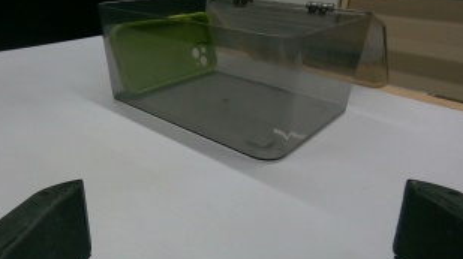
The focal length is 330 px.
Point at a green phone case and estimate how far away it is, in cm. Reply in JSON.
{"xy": [162, 48], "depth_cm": 28.3}
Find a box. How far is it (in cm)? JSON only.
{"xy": [241, 66], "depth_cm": 23.8}
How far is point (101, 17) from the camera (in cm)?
32.4
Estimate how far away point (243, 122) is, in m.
0.26
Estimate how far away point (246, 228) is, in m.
0.20
